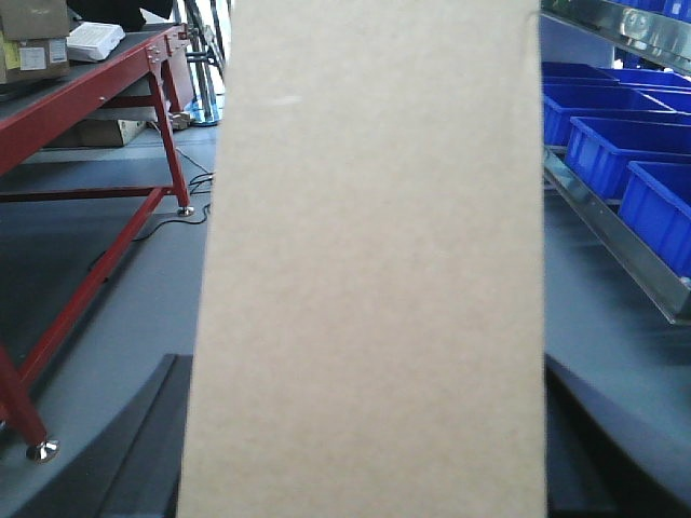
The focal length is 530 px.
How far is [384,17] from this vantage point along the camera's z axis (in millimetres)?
81

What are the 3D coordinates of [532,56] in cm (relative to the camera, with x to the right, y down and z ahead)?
(2.8, -2.8, 8.1)

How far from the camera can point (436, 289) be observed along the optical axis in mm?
76

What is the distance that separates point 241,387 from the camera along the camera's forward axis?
75mm

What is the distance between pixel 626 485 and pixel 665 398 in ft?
4.915

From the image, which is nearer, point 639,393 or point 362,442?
point 362,442

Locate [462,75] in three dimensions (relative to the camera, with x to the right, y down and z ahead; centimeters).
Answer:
(1.8, -2.5, 8.1)

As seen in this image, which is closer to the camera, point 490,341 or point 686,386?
point 490,341

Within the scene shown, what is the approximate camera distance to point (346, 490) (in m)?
0.072

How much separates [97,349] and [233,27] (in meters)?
1.614

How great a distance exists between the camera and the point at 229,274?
7.7 centimetres

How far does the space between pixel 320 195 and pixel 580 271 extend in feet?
6.250

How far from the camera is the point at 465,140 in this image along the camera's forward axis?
3.11 inches

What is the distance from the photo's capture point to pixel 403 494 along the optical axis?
7.2 centimetres

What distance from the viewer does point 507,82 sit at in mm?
80

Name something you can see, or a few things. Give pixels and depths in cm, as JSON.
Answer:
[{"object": "plain tan cardboard box", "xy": [373, 270], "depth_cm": 7.6}]

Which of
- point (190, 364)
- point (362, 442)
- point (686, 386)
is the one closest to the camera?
point (362, 442)

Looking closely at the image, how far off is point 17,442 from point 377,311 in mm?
1479
